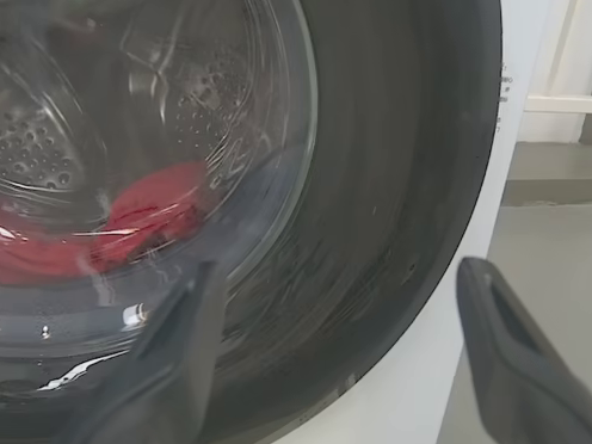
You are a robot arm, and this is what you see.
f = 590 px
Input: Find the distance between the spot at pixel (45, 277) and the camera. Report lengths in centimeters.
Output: The spot at pixel (45, 277) is at a depth of 41.5 centimetres.
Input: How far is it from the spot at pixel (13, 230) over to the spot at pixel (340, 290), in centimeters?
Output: The vector from the spot at pixel (13, 230) to the spot at pixel (340, 290) has a length of 23.1 centimetres.
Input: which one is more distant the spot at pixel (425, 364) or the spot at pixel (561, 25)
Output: Of the spot at pixel (425, 364) and the spot at pixel (561, 25), the more distant from the viewpoint is the spot at pixel (561, 25).
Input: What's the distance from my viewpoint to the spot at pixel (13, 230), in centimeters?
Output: From the viewpoint of this photo, the spot at pixel (13, 230) is 41.6 centimetres away.
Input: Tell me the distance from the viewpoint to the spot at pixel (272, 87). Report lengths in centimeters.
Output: The spot at pixel (272, 87) is at a depth of 34.2 centimetres.
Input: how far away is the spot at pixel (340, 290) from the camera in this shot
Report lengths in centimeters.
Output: Judging by eye, the spot at pixel (340, 290) is 36.4 centimetres from the camera.
